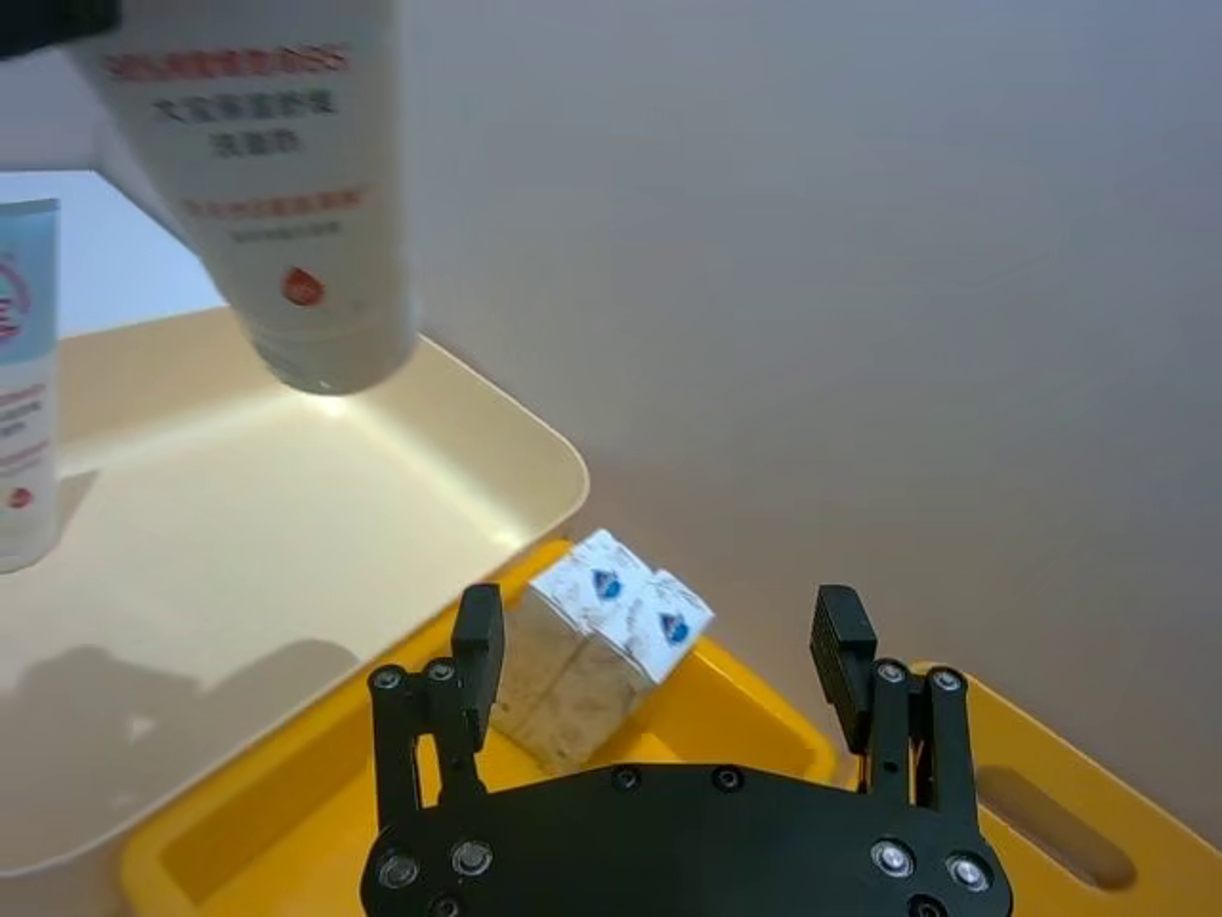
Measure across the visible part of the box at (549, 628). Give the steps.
Real span ~ 3.2 cm
Opposite edges: (520, 603), (576, 650)
Apparent span = sqrt((576 - 520)**2 + (650 - 603)**2) = 73 px
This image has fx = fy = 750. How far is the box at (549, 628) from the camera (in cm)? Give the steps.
Depth = focal length * real span / apparent span = 750 * 3.2 / 73 = 32.9 cm
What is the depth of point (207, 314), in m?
0.442
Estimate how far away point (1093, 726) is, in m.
0.343
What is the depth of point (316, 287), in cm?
16.9
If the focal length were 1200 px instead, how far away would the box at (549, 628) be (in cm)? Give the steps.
Depth = focal length * real span / apparent span = 1200 * 3.2 / 73 = 52.6 cm
